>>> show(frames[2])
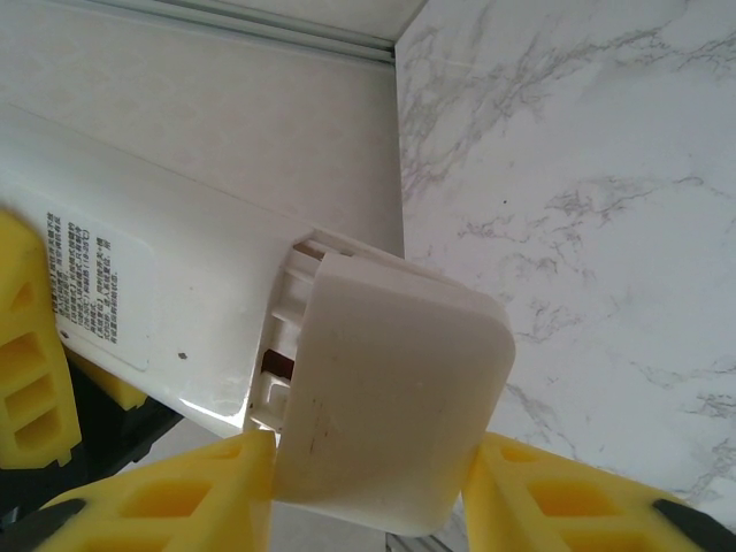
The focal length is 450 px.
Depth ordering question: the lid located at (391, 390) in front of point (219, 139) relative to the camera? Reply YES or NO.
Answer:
YES
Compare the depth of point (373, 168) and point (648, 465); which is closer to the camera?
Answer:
Point (648, 465) is in front.
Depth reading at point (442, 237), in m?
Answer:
Around 0.565 metres.
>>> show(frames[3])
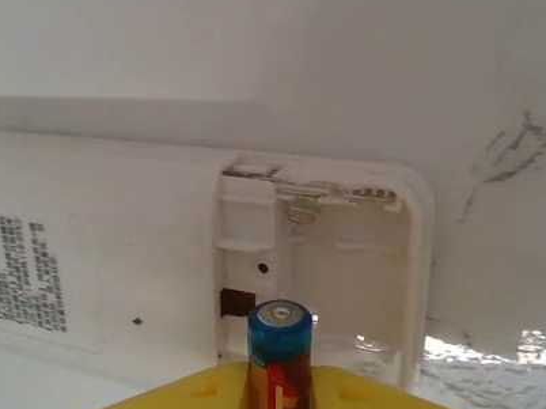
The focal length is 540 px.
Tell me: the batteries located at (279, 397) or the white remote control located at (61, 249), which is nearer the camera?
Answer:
The batteries is closest.
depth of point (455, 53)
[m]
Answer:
Somewhere near 0.089 metres.
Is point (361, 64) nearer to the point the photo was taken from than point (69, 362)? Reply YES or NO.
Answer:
YES
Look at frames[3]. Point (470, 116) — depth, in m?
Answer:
Somewhere near 0.091 metres.
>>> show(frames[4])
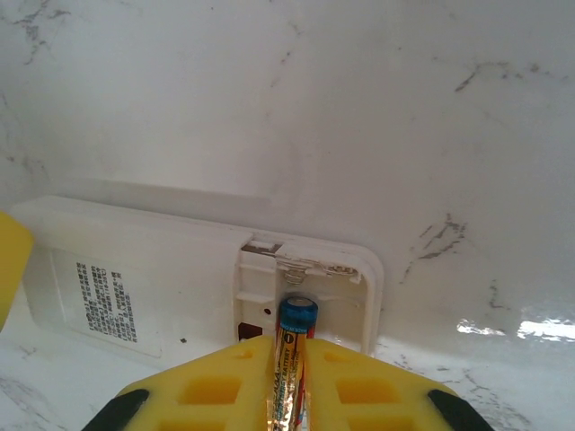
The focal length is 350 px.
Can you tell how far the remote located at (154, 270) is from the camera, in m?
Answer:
I'd estimate 0.102 metres.
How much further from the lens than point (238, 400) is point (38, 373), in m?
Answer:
by 0.115 metres
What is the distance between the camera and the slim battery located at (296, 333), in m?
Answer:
Its depth is about 0.094 metres.
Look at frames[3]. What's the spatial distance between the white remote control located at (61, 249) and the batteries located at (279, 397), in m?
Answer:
The distance is about 0.054 metres.
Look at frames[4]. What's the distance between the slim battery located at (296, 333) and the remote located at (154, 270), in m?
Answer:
Approximately 0.044 metres.
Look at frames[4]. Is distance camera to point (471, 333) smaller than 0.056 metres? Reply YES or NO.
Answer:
NO
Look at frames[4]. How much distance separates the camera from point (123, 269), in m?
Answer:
Its depth is about 0.106 metres.
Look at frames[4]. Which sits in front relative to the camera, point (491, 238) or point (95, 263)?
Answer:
point (491, 238)
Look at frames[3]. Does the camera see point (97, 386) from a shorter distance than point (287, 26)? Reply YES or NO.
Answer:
NO
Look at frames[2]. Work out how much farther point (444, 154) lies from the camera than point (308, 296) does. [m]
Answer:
Depth difference is 0.486 metres.
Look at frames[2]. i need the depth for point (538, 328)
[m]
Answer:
Somewhere near 0.409 metres.
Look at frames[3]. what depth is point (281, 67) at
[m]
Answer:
0.100 metres, roughly.
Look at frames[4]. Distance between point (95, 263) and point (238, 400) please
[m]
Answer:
Roughly 0.073 metres in a straight line.
